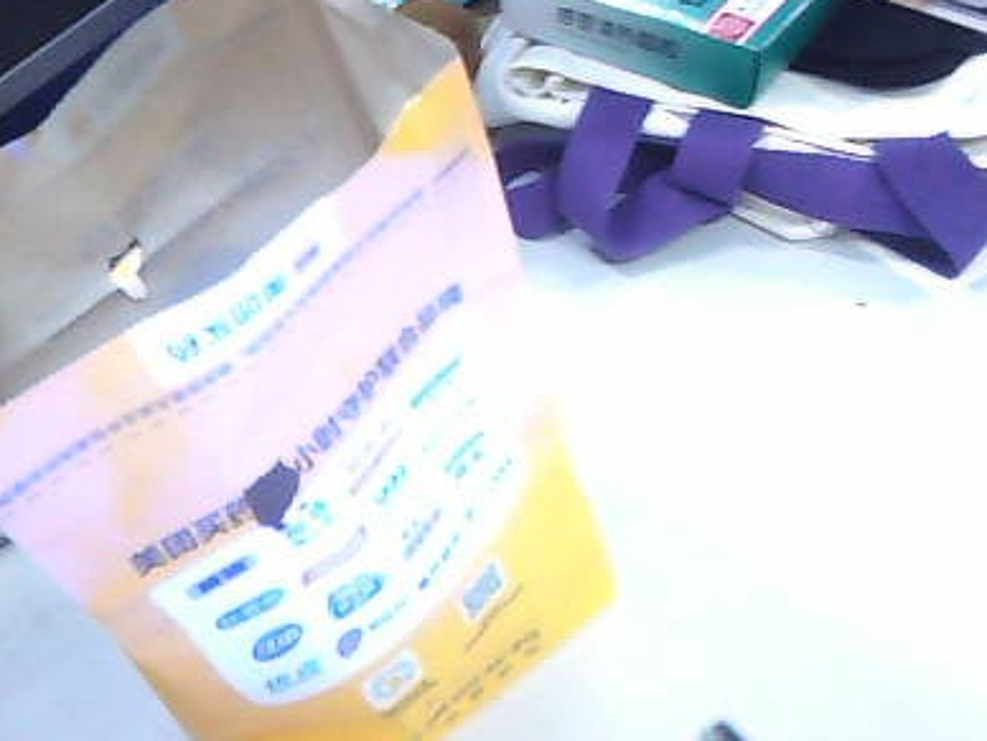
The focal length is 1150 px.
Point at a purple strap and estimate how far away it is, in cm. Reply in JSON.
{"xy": [632, 189], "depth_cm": 58.4}
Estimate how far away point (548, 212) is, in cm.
61.2
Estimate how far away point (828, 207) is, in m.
0.542
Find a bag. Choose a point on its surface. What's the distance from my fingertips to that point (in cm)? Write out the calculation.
Where the fingertips would meet: at (249, 739), depth ≈ 9.5 cm
Bag: at (235, 393), depth ≈ 26.9 cm
Forward = object depth − fingertip depth = 26.9 − 9.5 = 17.4 cm
Right of the fingertips ≈ -2.0 cm
Down from the fingertips ≈ -1.0 cm
Distance = √(forward² + right² + down²) = √(17.4² + (-2.0)² + (-1.0)²) = 17.5 cm
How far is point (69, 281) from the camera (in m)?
0.333
